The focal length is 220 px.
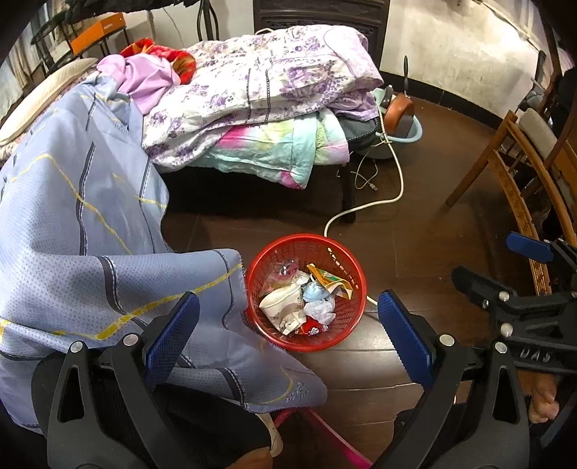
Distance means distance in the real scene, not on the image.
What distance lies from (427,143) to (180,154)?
3.317ft

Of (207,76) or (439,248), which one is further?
(439,248)

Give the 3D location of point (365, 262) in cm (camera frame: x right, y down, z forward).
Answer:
(20.5, 8.5, 56.7)

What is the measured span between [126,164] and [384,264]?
64.5 centimetres

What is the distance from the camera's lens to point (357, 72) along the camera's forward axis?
0.28 metres

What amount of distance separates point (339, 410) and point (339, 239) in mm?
454

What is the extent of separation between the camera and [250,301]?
35.1 cm

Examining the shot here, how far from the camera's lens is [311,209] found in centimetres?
64.8

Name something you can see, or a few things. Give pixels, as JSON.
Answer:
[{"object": "round red plastic mesh basket", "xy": [305, 290]}, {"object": "grey-blue striped sheet", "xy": [83, 231]}]

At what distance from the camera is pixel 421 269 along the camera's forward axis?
552 millimetres

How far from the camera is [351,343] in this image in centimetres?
47.2

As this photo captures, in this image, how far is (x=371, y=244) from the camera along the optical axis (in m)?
0.59

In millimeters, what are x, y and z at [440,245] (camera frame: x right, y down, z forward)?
(482, 49, 586)

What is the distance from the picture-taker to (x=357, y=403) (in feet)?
1.30

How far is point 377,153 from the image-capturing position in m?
0.68

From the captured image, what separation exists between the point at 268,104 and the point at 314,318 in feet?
1.25

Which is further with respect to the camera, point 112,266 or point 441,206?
point 441,206

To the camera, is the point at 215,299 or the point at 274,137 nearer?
the point at 215,299
